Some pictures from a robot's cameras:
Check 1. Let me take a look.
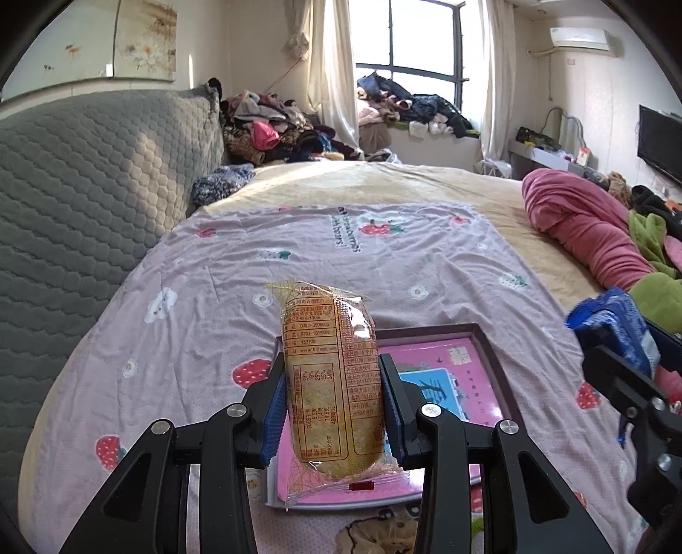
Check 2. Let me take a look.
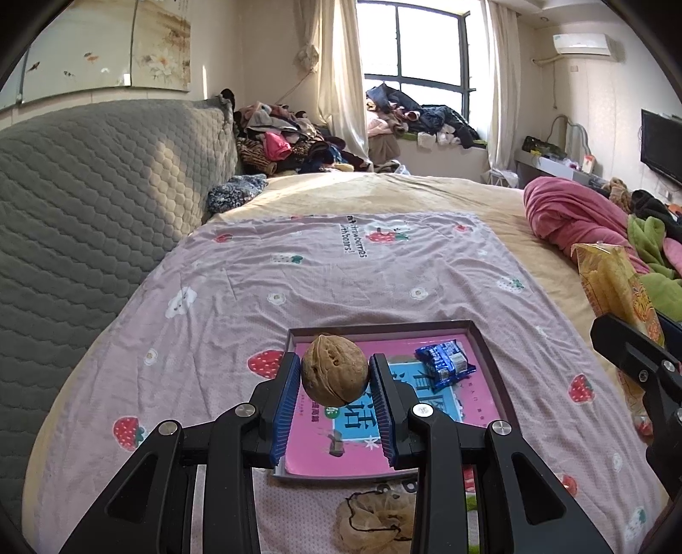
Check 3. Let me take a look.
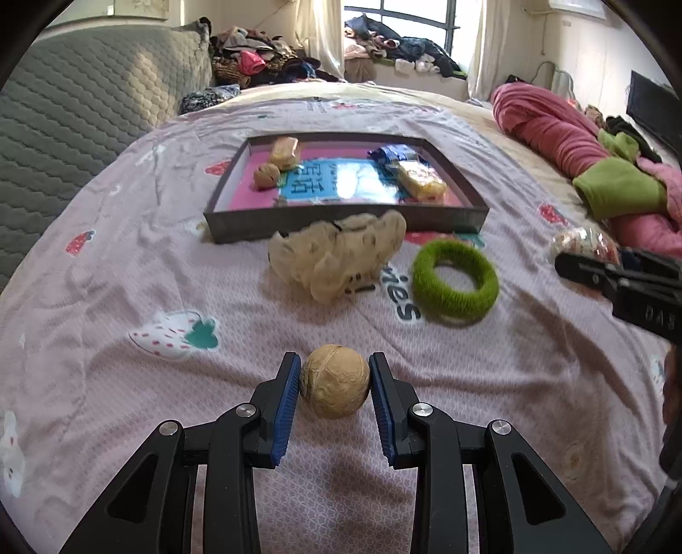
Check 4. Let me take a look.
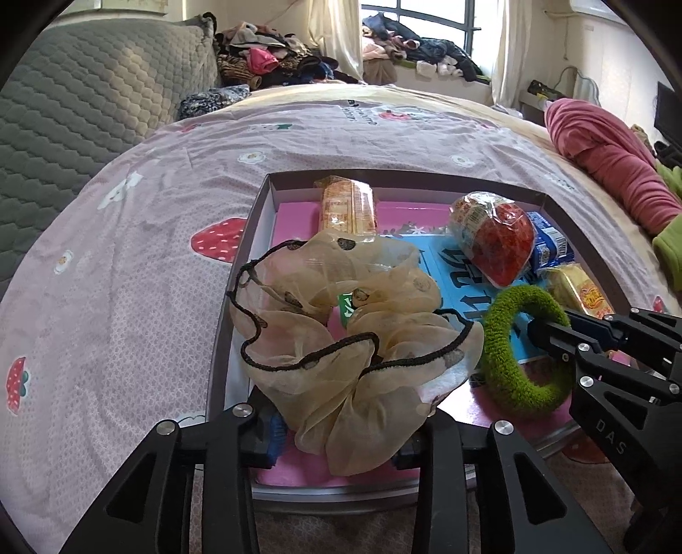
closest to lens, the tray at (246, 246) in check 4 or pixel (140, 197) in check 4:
The tray at (246, 246) in check 4.
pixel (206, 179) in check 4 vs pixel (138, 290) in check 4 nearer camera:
Pixel (138, 290) in check 4.
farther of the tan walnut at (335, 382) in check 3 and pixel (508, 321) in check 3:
Pixel (508, 321) in check 3.
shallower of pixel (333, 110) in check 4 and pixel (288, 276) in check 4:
Pixel (288, 276) in check 4.
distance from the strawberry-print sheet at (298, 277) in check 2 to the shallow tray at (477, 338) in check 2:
36.8 centimeters.
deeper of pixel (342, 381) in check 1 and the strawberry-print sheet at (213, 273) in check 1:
The strawberry-print sheet at (213, 273) in check 1.
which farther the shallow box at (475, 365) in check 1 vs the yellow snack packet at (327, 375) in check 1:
The shallow box.
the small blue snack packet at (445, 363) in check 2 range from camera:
34.3 centimeters.
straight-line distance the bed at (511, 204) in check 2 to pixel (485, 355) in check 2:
108.8 centimeters.
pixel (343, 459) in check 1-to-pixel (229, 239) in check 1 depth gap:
53.4 centimeters.
